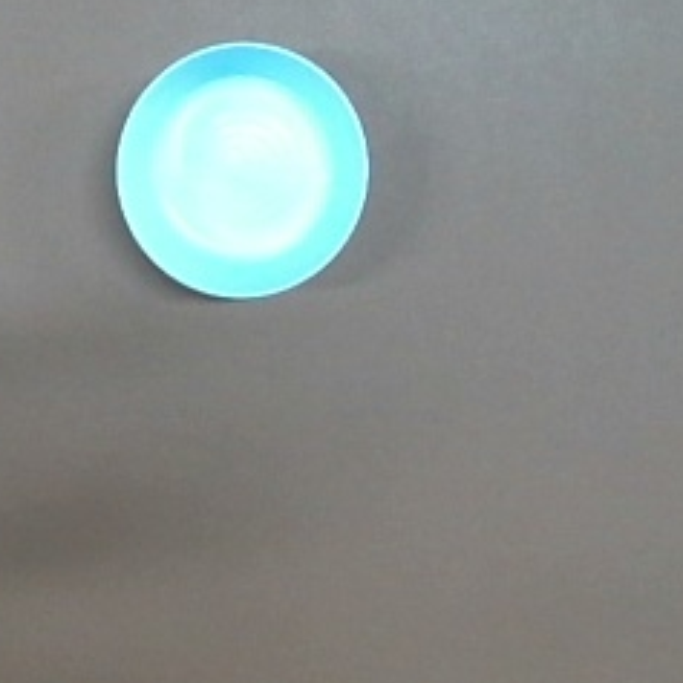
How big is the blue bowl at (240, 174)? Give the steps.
Actual size ≈ 12.3 cm
Opposite edges: (242, 44), (242, 298)
Size in pixels = 298 − 44 = 254 px
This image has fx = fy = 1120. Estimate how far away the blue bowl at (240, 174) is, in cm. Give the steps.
Distance = focal length × actual size / size in pixels = 1120 × 12.3 / 254 = 54.2 cm
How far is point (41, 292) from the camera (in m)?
0.59
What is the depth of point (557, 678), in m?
0.63
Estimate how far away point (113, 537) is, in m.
0.62
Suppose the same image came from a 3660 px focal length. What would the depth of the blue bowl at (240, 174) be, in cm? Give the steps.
Distance = focal length × actual size / size in pixels = 3660 × 12.3 / 254 = 177.2 cm
